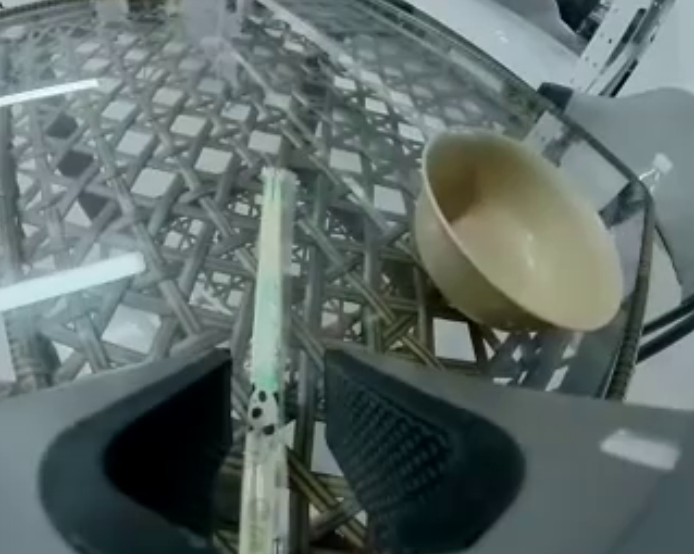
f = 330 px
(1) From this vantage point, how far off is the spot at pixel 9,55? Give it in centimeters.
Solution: 14.9
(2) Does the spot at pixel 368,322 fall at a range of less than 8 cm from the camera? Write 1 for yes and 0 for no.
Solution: 0
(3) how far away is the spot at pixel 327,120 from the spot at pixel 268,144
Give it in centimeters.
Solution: 6.1
